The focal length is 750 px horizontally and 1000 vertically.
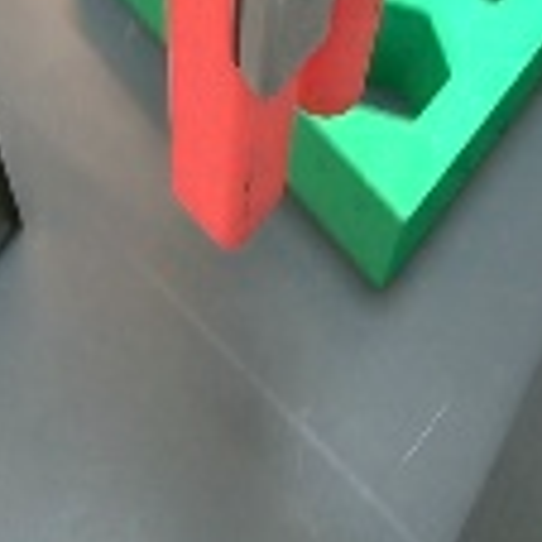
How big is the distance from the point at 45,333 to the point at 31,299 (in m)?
0.014

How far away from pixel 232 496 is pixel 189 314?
0.062 metres

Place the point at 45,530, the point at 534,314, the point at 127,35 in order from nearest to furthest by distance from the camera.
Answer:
1. the point at 45,530
2. the point at 534,314
3. the point at 127,35

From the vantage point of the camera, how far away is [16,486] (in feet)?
0.999

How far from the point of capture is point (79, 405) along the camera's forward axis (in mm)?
317

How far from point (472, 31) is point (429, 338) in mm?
103

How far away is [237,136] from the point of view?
166 millimetres

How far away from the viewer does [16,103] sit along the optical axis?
0.364 metres

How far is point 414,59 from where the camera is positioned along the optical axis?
0.355m

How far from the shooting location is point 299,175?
345 millimetres

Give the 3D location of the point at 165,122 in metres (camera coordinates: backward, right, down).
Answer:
(-0.367, -0.053, -0.056)

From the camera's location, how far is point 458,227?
1.179ft

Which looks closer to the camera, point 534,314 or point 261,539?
point 261,539

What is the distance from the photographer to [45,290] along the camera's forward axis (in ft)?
1.093

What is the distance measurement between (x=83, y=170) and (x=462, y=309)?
0.181 m

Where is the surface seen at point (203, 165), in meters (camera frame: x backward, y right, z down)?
(-0.179, -0.016, -0.019)

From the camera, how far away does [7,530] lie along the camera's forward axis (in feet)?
0.980

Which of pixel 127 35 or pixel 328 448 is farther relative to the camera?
pixel 127 35

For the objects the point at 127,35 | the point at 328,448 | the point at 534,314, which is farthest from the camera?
the point at 127,35

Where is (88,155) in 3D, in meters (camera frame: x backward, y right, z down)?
(-0.357, -0.089, -0.042)

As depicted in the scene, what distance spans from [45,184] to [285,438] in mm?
143

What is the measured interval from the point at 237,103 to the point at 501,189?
239 mm
